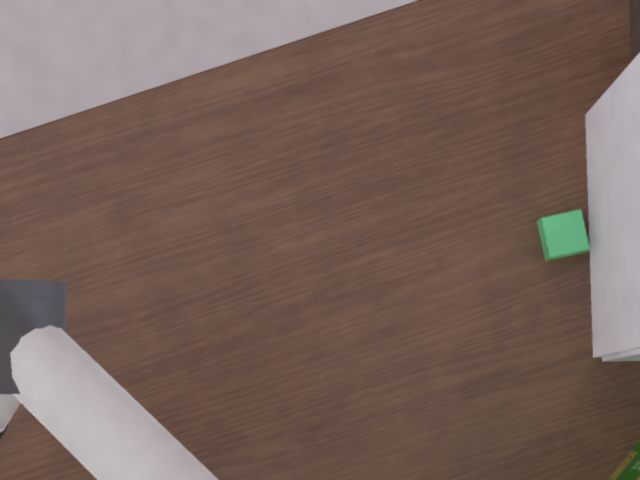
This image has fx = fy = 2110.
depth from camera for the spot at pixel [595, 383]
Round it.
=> 1.8 metres, roughly.
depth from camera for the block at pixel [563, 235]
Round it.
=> 1.7 metres, roughly.
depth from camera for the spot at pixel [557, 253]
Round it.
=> 1.7 metres, roughly.
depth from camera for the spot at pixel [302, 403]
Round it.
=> 1.8 metres, roughly.
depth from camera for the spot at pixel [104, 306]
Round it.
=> 1.8 metres, roughly.
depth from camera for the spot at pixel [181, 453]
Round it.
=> 1.3 metres, roughly.
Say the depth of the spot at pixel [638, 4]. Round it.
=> Looks like 1.6 metres.
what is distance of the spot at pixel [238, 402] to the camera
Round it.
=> Estimated at 1.8 metres.
